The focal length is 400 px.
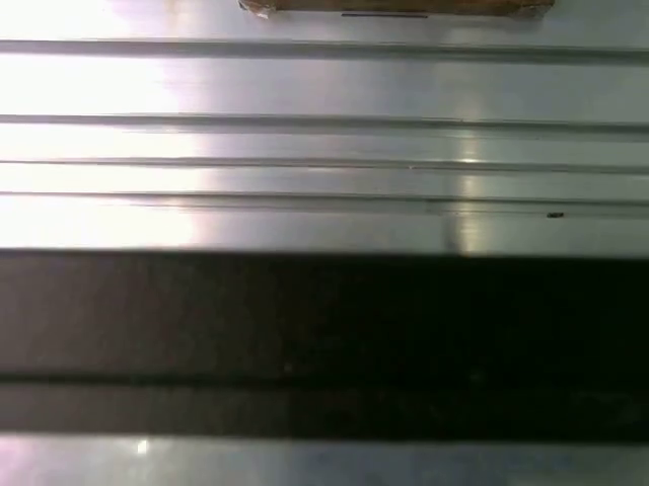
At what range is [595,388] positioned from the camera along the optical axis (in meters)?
0.195

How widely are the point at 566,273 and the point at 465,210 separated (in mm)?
65

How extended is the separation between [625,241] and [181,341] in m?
0.233

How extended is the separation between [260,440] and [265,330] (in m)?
0.052

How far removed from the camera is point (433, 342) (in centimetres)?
20.4

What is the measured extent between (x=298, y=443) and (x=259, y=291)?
75 mm

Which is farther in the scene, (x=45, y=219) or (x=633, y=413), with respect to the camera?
(x=45, y=219)

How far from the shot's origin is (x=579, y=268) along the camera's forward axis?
212 mm

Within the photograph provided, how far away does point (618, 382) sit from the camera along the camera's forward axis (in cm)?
19.5

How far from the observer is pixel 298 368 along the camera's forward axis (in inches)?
7.90

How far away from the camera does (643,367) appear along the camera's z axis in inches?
7.81

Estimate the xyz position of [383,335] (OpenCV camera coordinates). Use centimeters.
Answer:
(3.1, 4.5, 20.4)

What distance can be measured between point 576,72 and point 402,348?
6.64 inches

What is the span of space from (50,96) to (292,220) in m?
0.141

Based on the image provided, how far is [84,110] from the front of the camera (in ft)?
0.678

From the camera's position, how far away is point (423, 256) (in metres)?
0.204

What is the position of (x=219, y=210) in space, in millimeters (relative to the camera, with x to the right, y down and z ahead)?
(-54, -19, 210)

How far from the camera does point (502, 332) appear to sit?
203 mm

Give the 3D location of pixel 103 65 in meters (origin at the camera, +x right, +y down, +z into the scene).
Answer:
(-0.113, -0.095, 0.207)
